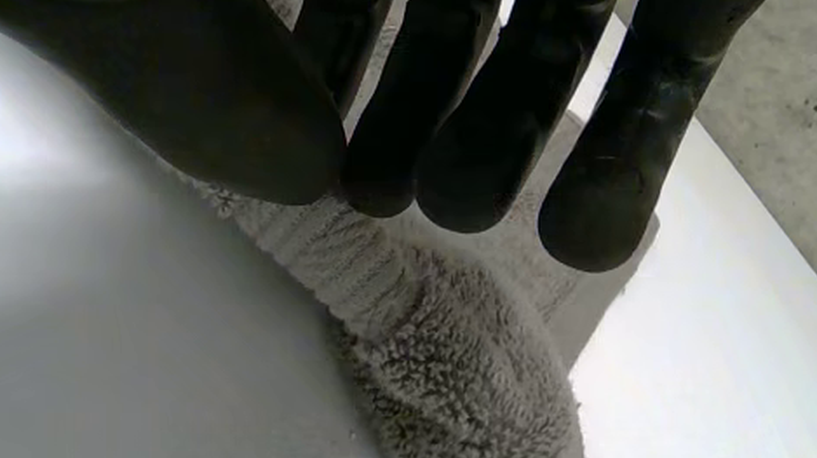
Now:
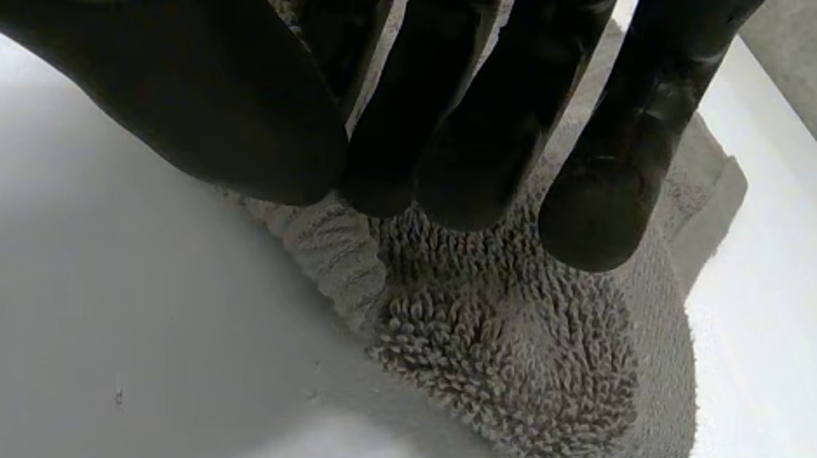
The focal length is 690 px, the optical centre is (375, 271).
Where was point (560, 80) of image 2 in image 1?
on the gripper
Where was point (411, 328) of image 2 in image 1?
moved
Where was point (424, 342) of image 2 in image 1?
moved
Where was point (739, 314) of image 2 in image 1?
[649, 349]
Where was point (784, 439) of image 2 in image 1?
out of view
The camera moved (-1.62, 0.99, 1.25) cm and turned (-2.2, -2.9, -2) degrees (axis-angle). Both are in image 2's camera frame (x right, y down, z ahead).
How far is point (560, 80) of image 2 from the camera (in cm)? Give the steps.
In image 1: it moves with the camera, so can't triangulate
Estimated depth ≈ 11.6 cm
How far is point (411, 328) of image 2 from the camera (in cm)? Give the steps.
In image 1: it moved, so can't triangulate
Estimated depth ≈ 14.3 cm
